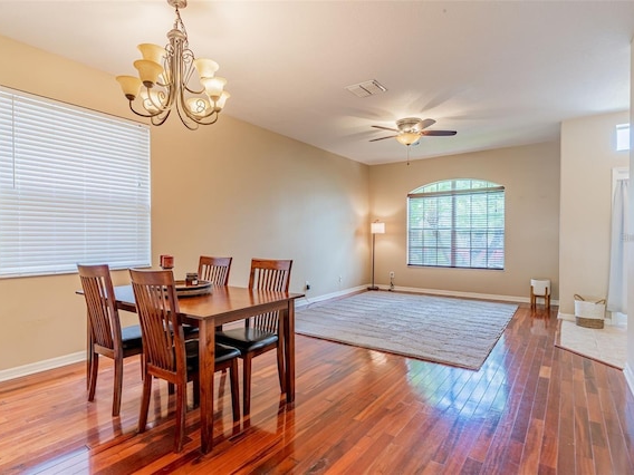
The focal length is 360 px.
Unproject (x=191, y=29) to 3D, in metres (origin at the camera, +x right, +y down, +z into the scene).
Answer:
(-0.95, -1.58, 2.69)

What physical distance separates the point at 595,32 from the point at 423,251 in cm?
508

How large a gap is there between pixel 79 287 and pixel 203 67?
2334 mm

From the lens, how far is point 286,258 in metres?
5.70

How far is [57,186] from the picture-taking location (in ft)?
10.2

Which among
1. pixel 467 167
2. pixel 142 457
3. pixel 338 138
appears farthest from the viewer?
pixel 467 167

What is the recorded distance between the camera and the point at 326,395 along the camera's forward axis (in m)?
2.67

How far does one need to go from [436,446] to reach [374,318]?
3.08 meters

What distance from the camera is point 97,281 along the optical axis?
2.25 meters

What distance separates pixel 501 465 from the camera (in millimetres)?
1861

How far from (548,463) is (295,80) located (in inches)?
140

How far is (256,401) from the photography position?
100 inches

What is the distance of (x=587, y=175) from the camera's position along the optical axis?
4.80 meters

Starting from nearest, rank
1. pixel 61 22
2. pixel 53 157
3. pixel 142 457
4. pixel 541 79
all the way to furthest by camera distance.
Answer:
1. pixel 142 457
2. pixel 61 22
3. pixel 53 157
4. pixel 541 79

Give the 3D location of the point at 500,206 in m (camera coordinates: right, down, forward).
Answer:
(3.38, -0.57, 6.72)

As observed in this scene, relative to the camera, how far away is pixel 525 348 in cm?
383

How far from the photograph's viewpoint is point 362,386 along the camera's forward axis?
2833 mm

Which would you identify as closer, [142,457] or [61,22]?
[142,457]

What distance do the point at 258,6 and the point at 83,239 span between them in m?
2.53

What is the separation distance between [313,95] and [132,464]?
3633mm

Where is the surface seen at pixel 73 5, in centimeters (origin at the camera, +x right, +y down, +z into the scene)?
(-167, -159, 240)

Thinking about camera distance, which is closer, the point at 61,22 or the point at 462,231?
the point at 61,22

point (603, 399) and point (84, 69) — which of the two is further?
point (84, 69)
